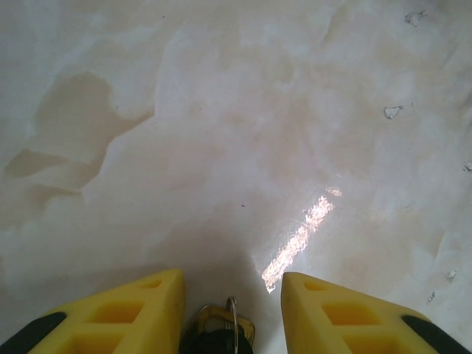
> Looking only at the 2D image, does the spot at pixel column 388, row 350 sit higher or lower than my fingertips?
lower
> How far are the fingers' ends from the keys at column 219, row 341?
0.018 metres
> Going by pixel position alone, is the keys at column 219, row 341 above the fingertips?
no
